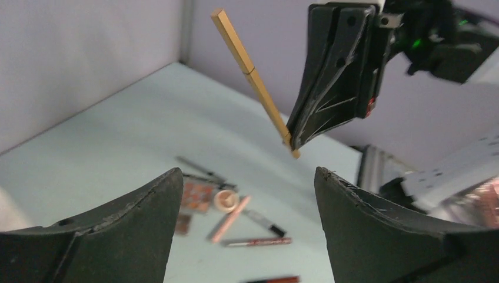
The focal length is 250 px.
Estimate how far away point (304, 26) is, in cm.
71.0
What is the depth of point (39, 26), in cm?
46.4
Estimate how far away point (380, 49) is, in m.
0.216
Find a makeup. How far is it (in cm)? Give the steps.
Position in the image: (257, 217)
Endpoints: (245, 209), (284, 235)
Apparent span = √((284 - 245)² + (235 - 209)²) = 47 px
Real span ≈ 9.9 cm
Distance = focal length · real span / apparent span = 250 · 9.9 / 47 = 52.7 cm
